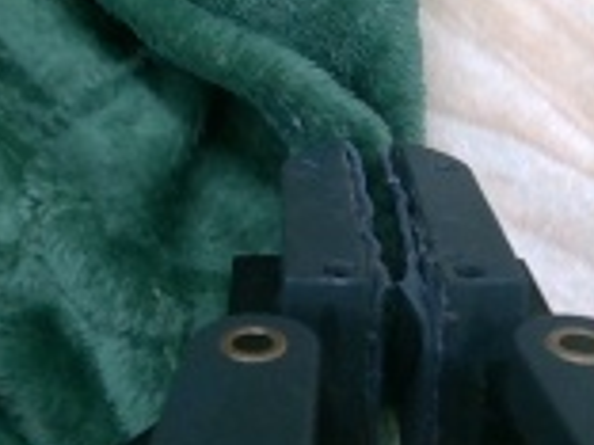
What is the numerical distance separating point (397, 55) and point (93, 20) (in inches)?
2.06

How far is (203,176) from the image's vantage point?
121mm

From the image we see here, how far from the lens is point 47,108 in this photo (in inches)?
4.82

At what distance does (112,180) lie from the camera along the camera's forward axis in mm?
113

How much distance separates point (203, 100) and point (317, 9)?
2.2 cm

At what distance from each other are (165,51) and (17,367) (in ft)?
0.153

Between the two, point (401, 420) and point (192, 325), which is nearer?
point (401, 420)

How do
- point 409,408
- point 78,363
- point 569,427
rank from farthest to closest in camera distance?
point 78,363
point 409,408
point 569,427

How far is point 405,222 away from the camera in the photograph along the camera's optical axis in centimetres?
9.0

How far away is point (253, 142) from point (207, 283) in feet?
0.073

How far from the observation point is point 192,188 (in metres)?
0.121

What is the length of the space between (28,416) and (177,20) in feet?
0.179

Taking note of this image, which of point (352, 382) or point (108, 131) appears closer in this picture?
point (352, 382)

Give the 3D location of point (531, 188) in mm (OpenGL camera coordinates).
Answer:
(38, 6, -134)

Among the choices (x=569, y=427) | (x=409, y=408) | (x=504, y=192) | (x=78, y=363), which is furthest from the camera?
(x=504, y=192)

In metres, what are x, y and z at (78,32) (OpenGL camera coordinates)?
(-0.035, 0.030, -0.130)

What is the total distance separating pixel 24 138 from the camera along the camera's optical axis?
122mm

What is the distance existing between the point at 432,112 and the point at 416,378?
70 millimetres

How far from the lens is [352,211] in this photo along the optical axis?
87mm

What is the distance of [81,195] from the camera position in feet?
0.370

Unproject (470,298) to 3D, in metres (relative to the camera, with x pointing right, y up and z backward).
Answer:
(0.016, -0.007, -0.076)

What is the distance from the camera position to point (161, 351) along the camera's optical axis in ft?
0.337

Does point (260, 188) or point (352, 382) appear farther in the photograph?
point (260, 188)
